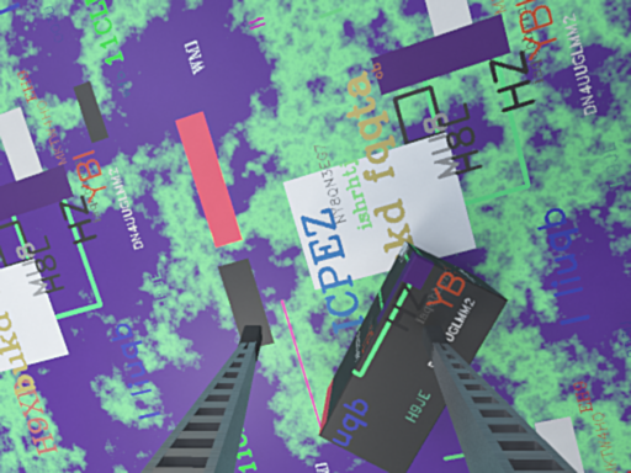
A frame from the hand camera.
I need to move sideways to line up with the box @ 396,361, and the move is 2.7 centimetres to the right.
I need to move sideways to line up with the point at 537,272, and the move is 11.3 centimetres to the right.
I need to move sideways to line up with the point at 499,181, and the move is 9.0 centimetres to the right.
I need to move sideways to line up with the point at 261,9, and the move is 4.4 centimetres to the left.
